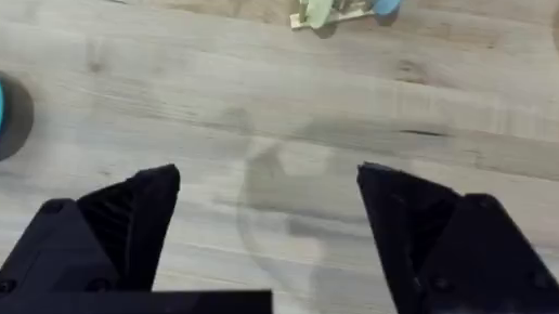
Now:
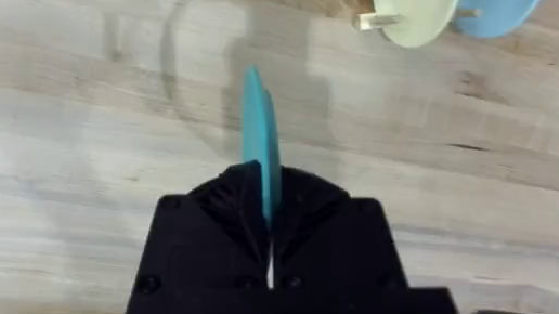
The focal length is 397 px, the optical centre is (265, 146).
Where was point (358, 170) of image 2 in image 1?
[313, 160]
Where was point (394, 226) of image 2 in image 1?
[361, 220]
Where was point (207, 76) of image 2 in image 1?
[167, 79]
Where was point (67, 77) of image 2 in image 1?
[57, 86]
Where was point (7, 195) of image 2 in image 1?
[3, 190]
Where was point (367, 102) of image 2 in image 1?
[312, 93]
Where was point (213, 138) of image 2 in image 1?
[175, 132]
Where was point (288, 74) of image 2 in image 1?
[236, 72]
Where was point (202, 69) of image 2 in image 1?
[163, 74]
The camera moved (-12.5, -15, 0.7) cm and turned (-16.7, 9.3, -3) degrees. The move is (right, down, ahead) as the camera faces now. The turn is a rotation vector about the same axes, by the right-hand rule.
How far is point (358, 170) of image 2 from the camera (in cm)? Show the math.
In image 1: (313, 160)
Lens distortion: small
Corrected for the turn = (313, 160) rotated by (16.7, -9.3, 3) degrees = (251, 43)
Parallax in y = 43 − 170 = -127 px
Pixels from centre = 43 − 146 = -103 px
Depth = (focal length × move down − pixels from centre × move ahead) ÷ parallax = (397 × (-15) − (-103) × 0.7) ÷ (-127) = (-5955 − (-72.1)) ÷ (-127) = -5882.9 ÷ (-127) = 46.3 cm
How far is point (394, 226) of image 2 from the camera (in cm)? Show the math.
In image 1: (361, 220)
Lens distortion: small
Corrected for the turn = (361, 220) rotated by (16.7, -9.3, 3) degrees = (293, 106)
Parallax in y = 106 − 226 = -120 px
Pixels from centre = 106 − 146 = -40 px
Depth = (focal length × move down − pixels from centre × move ahead) ÷ parallax = (397 × (-15) − (-40) × 0.7) ÷ (-120) = (-5955 − (-28)) ÷ (-120) = -5927 ÷ (-120) = 49.4 cm
